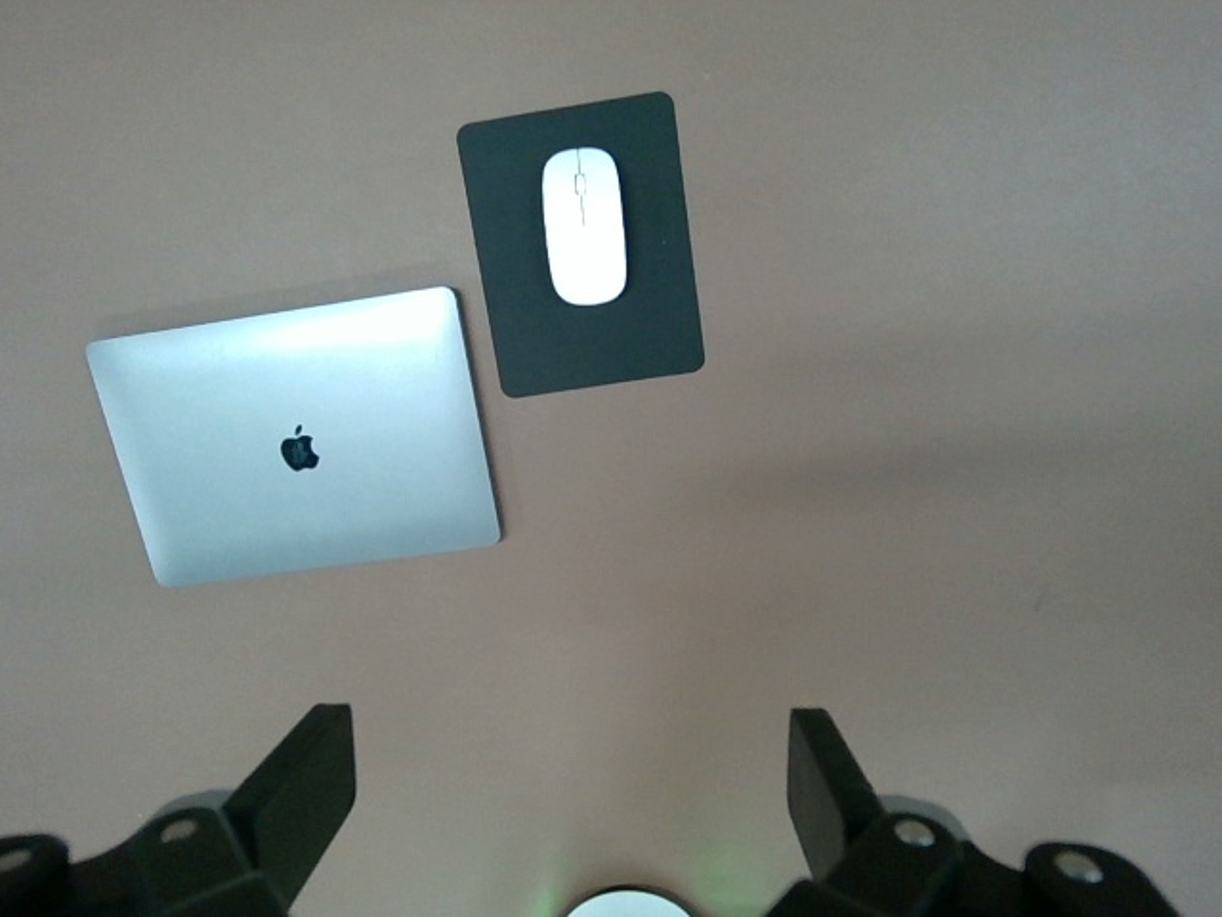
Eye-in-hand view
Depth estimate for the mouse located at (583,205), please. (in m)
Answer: 0.546 meters.
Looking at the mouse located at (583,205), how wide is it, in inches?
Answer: 2.3 inches.
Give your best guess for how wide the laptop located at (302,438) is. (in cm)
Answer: 20.9 centimeters.
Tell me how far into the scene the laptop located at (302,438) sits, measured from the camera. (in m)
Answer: 0.598 meters.
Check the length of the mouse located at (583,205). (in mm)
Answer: 114 millimeters.
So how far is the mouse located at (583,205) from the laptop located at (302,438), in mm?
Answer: 291 millimeters.
